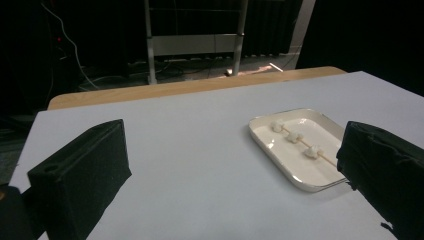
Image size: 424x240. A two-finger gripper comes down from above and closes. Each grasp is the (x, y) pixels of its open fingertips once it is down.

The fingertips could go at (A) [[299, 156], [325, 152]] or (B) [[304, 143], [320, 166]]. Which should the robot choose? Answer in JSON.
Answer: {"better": "B", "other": "slips"}

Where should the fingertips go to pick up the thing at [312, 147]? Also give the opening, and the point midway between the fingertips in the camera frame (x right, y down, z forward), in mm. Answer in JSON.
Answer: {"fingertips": [[303, 144], [322, 165]], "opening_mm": 44, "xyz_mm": [146, 50, 315]}

